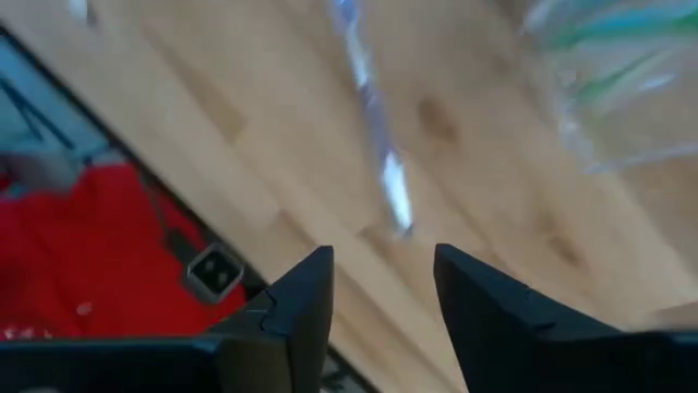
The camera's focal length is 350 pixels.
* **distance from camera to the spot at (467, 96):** 21.0 centimetres
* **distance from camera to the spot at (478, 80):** 20.4 centimetres
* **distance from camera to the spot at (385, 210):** 27.1 centimetres
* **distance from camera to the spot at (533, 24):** 18.1 centimetres
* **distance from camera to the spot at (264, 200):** 31.3 centimetres
